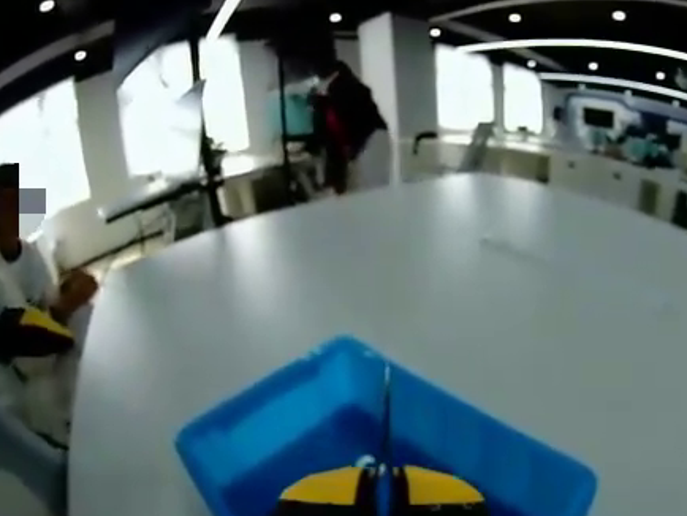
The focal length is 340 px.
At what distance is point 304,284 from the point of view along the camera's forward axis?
407 mm

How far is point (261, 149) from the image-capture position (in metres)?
3.89

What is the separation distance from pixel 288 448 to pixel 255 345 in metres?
0.13

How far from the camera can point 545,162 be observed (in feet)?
8.21

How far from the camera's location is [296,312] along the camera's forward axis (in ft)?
1.14

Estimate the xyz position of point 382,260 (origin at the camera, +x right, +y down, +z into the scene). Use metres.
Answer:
(0.052, 0.003, 0.450)

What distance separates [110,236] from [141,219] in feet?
1.53

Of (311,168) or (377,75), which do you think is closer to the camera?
(311,168)

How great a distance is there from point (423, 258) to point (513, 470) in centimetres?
33.8

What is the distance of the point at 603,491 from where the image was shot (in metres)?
0.11

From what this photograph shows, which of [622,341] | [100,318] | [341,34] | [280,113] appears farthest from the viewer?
[341,34]

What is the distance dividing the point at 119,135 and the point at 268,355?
4.06 m

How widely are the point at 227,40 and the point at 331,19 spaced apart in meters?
1.30

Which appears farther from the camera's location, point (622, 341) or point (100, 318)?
point (100, 318)

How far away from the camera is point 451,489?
0.07 m

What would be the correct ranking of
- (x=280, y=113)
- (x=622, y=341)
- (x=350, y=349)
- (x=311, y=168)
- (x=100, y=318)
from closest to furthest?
(x=350, y=349) → (x=622, y=341) → (x=100, y=318) → (x=280, y=113) → (x=311, y=168)

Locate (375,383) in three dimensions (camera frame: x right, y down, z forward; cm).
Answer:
(1.8, 7.4, 18.8)

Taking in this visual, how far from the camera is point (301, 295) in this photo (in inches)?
14.98

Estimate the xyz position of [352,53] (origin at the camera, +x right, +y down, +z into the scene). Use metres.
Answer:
(0.038, -2.790, 3.943)

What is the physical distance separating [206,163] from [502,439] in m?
0.84

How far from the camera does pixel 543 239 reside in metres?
0.48

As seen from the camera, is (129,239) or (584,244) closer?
(584,244)

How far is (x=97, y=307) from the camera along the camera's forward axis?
0.43 m
